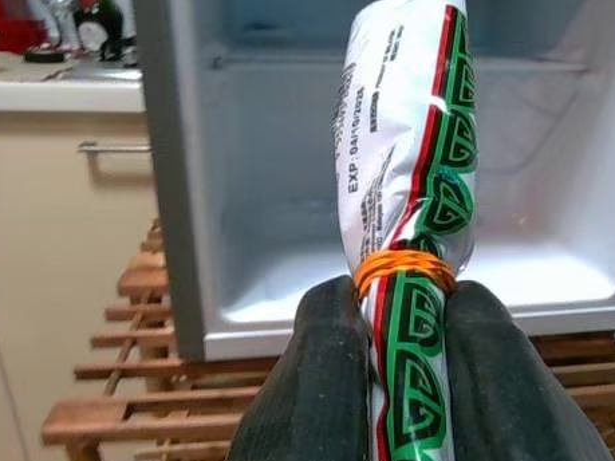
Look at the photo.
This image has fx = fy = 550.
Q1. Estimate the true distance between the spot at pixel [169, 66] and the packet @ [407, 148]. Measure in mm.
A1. It's about 290 mm.

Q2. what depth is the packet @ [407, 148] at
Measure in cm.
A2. I'd say 9.9 cm.

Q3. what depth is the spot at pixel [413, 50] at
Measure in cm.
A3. I'd estimate 10.8 cm.

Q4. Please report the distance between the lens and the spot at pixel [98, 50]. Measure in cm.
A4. About 113.6 cm from the camera.

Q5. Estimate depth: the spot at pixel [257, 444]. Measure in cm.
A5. Its depth is about 6.1 cm.

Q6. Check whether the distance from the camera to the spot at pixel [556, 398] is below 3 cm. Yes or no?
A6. No

